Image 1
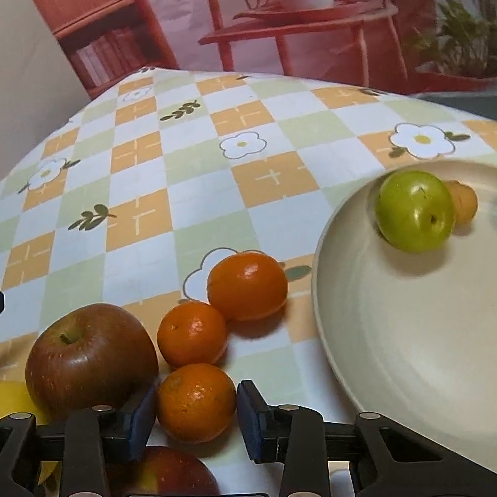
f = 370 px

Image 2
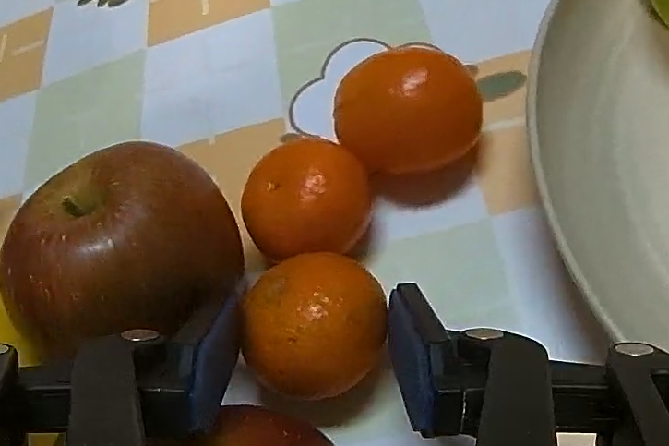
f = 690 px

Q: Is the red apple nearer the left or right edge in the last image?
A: left
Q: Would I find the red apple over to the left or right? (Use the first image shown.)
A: left
